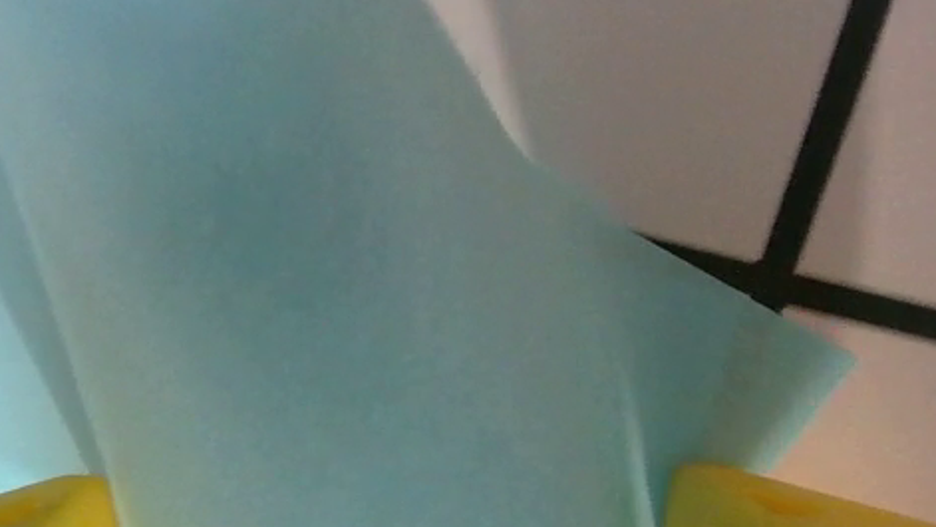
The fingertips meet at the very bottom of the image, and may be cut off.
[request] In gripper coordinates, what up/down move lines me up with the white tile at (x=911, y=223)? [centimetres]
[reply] It's 3.6 cm up in the gripper's frame.
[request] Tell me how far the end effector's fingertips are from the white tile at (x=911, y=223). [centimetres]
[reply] About 6.6 cm straight-line.
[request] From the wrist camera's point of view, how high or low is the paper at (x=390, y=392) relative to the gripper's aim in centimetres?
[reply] I'd say 1.3 cm up.
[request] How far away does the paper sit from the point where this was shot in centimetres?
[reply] Close to 9.3 cm.
